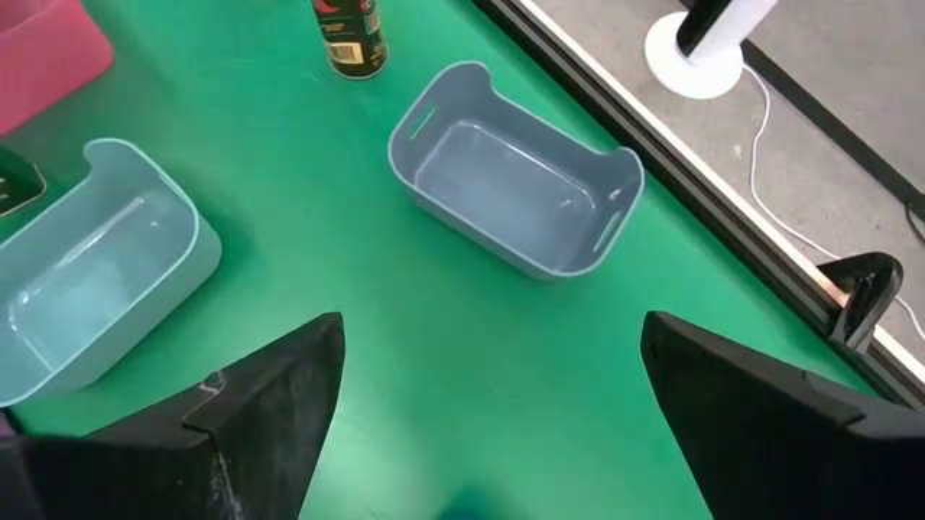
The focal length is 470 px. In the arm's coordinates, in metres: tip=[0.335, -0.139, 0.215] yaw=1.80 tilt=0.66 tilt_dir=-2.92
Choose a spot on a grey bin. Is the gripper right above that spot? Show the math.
Grey bin: pixel (538, 195)
Spot straight below the gripper: (475, 380)
Error right in the image: about 0.048 m
Error up in the image: about 0.137 m
Image right, in the arm's axes = (cos(yaw), sin(yaw)) = (cos(1.80), sin(1.80)) = (-0.227, 0.974)
Image up, in the arm's axes = (-sin(yaw), cos(yaw)) = (-0.974, -0.227)
Move = error right * image right + error up * image up = 0.048 * (-0.227, 0.974) + 0.137 * (-0.974, -0.227) = (-0.144, 0.016) m
New position = tip + move = (0.335, -0.139) + (-0.144, 0.016) = (0.191, -0.123) m
Distance to move = sqrt((-0.144)^2 + 0.016^2) = 0.145 m
Lined up (within 0.02 m)? 0.145 >= 0.02, so no
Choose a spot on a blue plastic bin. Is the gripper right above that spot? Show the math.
Blue plastic bin: pixel (117, 252)
Spot straight below the gripper: (475, 380)
Error right in the image: about -0.254 m
Error up in the image: about 0.085 m
Image right, in the arm's axes = (cos(yaw), sin(yaw)) = (cos(1.80), sin(1.80)) = (-0.227, 0.974)
Image up, in the arm's axes = (-sin(yaw), cos(yaw)) = (-0.974, -0.227)
Move = error right * image right + error up * image up = -0.254 * (-0.227, 0.974) + 0.085 * (-0.974, -0.227) = (-0.025, -0.267) m
New position = tip + move = (0.335, -0.139) + (-0.025, -0.267) = (0.310, -0.406) m
Distance to move = sqrt((-0.025)^2 + (-0.267)^2) = 0.268 m
Lined up (within 0.02 m)? 0.268 >= 0.02, so no
